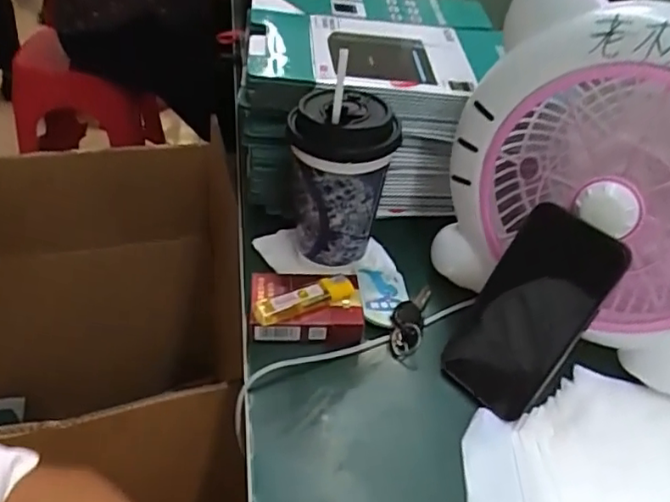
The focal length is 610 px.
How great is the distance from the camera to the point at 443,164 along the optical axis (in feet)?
1.79

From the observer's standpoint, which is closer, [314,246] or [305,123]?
[305,123]

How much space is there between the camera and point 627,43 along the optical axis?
0.38 meters

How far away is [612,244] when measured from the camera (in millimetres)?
387

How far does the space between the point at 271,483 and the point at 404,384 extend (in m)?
0.12

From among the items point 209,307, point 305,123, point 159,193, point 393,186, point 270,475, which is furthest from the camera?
point 209,307

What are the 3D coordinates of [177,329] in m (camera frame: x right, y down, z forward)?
(-0.270, 0.135, 1.047)

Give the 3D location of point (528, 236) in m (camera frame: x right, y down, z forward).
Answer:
(0.132, -0.010, 0.414)

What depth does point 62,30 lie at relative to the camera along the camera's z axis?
166.8cm

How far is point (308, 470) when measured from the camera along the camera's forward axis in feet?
1.31

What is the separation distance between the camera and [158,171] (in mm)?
794

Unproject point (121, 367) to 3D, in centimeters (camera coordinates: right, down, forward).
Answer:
(-37.9, 20.7, 108.5)

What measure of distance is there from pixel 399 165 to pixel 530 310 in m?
0.18

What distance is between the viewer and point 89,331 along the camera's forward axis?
1.02 meters

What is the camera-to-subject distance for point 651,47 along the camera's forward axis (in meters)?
0.37

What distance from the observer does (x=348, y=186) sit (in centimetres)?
45.4

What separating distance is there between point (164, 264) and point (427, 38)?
55.7cm

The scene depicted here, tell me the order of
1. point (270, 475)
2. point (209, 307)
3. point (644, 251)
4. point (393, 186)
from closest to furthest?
point (270, 475) → point (644, 251) → point (393, 186) → point (209, 307)

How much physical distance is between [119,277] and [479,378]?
66.6 cm

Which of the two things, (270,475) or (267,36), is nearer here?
(270,475)

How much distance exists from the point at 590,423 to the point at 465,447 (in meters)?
0.10

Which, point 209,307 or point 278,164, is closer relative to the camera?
point 278,164

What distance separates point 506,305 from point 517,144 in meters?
0.16
